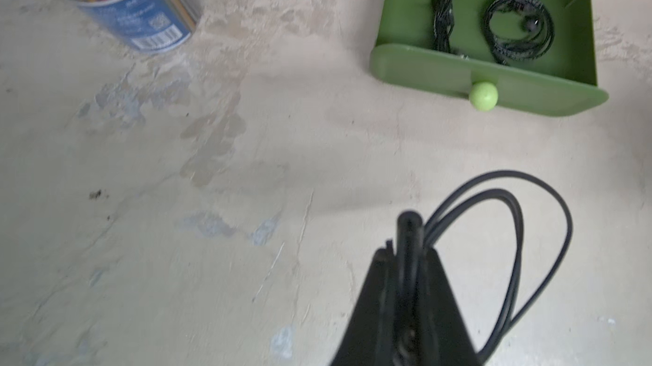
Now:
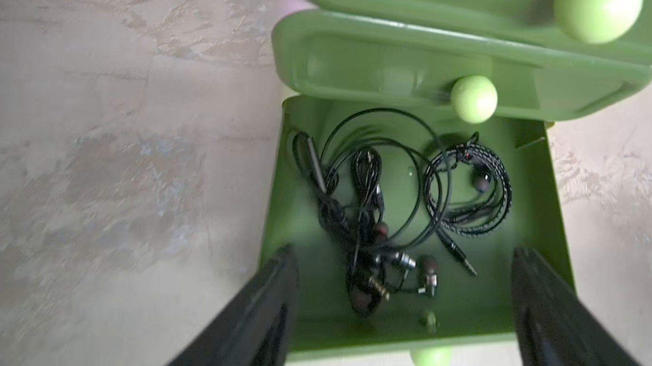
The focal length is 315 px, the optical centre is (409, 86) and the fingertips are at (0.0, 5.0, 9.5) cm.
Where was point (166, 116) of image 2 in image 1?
out of view
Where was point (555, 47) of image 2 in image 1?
out of view
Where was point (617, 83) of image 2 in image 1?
out of view
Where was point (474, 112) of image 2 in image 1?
out of view
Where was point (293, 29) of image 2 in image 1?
out of view
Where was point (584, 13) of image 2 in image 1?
out of view
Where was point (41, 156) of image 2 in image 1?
out of view
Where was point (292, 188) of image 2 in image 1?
[393, 2]
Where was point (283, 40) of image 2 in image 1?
out of view
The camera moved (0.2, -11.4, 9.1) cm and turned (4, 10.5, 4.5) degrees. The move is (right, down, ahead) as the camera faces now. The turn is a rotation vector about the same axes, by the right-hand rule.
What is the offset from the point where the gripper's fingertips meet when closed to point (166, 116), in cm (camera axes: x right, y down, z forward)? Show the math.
In image 1: out of view, so can't triangulate
Estimated depth: about 21.9 cm
Right of the camera = (x - centre x) * depth / focal length = (166 - 409) * 21.9 / 315 = -16.9 cm
Down from the camera = (y - centre y) * depth / focal length = (116 - 86) * 21.9 / 315 = 2.1 cm
From the fingertips = (right, down, depth) - fingertips = (-16.9, 2.1, 21.9) - (0.0, 5.0, 9.5) = (-16.9, -2.9, 12.4) cm
Would closing now pinch that exact spot? no
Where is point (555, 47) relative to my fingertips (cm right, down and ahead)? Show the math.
In image 1: out of view, so can't triangulate
Estimated depth: about 13.3 cm
Right of the camera = (x - centre x) * depth / focal length = (555 - 409) * 13.3 / 315 = 6.2 cm
Down from the camera = (y - centre y) * depth / focal length = (47 - 86) * 13.3 / 315 = -1.6 cm
From the fingertips = (right, down, depth) - fingertips = (6.2, -1.6, 13.3) - (0.0, 5.0, 9.5) = (6.2, -6.6, 3.8) cm
Would closing now pinch that exact spot? no
